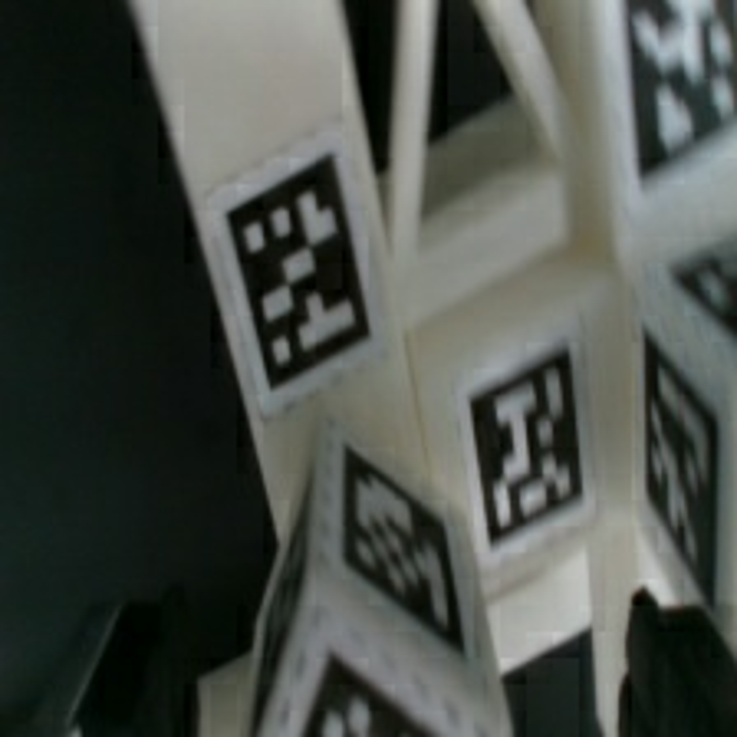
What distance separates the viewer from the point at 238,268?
0.293ft

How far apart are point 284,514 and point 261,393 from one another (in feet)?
0.049

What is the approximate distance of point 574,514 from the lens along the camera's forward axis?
105mm

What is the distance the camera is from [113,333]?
192 millimetres

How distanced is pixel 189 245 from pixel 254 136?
11.3 cm

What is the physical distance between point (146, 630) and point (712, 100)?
0.342 feet

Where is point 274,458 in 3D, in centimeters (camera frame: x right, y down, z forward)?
(-1.9, 1.0, 9.8)

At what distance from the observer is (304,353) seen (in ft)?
0.307

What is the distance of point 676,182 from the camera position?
0.303 feet

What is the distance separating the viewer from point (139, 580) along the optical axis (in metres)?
0.217

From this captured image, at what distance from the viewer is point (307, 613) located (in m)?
0.068

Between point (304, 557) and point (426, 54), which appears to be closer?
point (304, 557)

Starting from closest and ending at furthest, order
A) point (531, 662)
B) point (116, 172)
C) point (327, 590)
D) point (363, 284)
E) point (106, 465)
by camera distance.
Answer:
point (327, 590), point (363, 284), point (116, 172), point (106, 465), point (531, 662)

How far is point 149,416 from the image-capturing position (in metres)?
0.201

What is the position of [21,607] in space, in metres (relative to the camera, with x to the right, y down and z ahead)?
(-0.146, 0.057, 0.215)

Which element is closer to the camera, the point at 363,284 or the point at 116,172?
the point at 363,284

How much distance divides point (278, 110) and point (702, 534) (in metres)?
0.078

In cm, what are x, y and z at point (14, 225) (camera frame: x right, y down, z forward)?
(-12.5, -2.7, 18.1)

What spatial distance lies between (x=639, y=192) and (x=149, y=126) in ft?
0.499

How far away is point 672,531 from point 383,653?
57 mm

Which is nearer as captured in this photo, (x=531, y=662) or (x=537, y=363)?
(x=537, y=363)

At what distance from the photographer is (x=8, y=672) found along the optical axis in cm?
22.2

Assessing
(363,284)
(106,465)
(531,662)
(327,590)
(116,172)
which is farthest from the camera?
(531,662)
